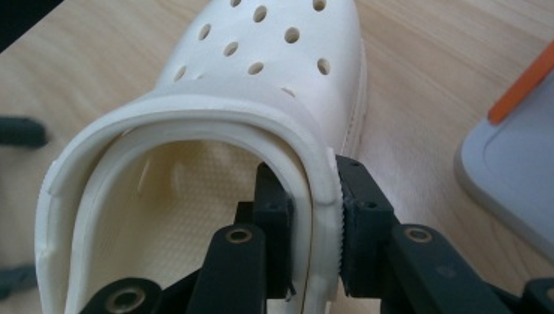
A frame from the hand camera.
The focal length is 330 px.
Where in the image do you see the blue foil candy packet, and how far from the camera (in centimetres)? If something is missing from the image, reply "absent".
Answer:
absent
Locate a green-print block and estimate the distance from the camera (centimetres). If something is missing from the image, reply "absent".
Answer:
absent
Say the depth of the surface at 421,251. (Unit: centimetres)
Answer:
6.4 cm
